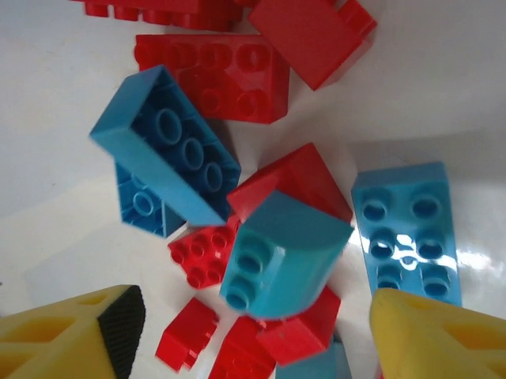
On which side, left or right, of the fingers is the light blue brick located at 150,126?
Easy: left.

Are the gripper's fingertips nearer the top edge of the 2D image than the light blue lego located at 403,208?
No.

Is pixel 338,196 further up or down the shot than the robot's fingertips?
In the shot, pixel 338,196 appears further up.

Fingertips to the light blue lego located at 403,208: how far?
Distance is 6.1 cm.

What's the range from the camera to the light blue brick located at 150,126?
I'd estimate 10.8 cm.

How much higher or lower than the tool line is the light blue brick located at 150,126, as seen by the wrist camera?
The light blue brick located at 150,126 is 4.3 cm up.

